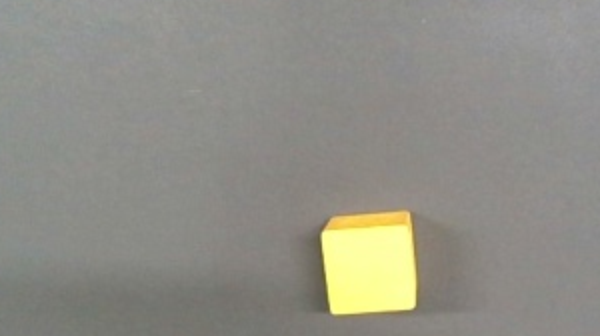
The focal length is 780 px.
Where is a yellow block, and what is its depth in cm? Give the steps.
Location: (371, 259)
Edges: (325, 266), (415, 260)
Apparent size = √((415 - 325)² + (266 - 260)²) = 90 px
Real size ≈ 5.1 cm
Distance = focal length · real size / apparent size = 780 · 5.1 / 90 = 44.2 cm
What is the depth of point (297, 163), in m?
0.479
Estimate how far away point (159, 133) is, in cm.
48.0
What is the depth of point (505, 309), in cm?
49.4
